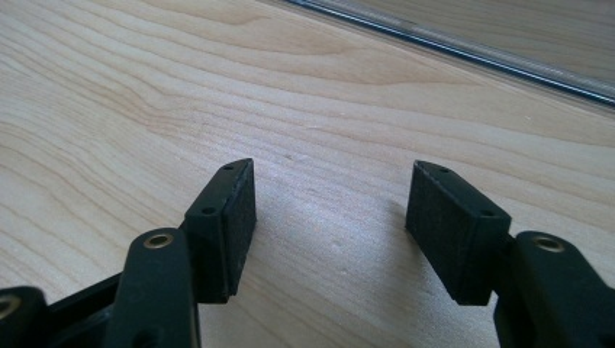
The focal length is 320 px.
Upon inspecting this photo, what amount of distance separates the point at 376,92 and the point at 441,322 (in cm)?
9.1

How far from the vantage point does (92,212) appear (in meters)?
0.108

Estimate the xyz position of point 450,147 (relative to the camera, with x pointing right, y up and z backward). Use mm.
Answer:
(56, 10, -122)

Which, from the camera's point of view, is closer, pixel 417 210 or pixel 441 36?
pixel 417 210

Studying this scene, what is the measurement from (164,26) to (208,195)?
4.95 inches

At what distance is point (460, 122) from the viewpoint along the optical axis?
0.128 meters

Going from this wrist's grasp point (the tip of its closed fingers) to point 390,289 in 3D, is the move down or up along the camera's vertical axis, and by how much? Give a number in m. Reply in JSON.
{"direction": "down", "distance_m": 0.029}

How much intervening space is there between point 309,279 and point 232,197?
0.135 feet

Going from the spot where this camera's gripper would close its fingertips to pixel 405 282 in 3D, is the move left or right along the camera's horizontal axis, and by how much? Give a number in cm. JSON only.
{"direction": "right", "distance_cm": 2.2}

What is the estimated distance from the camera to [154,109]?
0.429 ft

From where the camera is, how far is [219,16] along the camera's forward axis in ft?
0.531

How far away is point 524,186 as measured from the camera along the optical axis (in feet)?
0.374

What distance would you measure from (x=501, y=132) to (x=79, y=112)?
0.173 meters

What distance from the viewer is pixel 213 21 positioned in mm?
160

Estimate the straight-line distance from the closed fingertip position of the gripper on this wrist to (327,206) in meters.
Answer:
0.006

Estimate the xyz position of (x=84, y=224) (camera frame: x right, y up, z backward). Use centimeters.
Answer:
(-7.5, -1.7, -10.6)

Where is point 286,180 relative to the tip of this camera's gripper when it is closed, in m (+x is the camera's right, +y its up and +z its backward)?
(-0.016, 0.004, -0.002)

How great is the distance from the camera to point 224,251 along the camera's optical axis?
0.219 feet

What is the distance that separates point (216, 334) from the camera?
9.0 cm

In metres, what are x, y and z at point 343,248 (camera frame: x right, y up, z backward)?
(0.012, -0.024, -0.102)

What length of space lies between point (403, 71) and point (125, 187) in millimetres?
124

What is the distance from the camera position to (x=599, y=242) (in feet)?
0.340

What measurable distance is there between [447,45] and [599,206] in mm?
91

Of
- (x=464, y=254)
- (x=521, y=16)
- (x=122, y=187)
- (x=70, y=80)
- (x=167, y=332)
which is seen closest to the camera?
(x=167, y=332)

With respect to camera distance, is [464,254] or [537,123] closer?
[464,254]

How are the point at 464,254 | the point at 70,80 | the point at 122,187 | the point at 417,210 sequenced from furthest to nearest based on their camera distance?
the point at 70,80, the point at 122,187, the point at 417,210, the point at 464,254
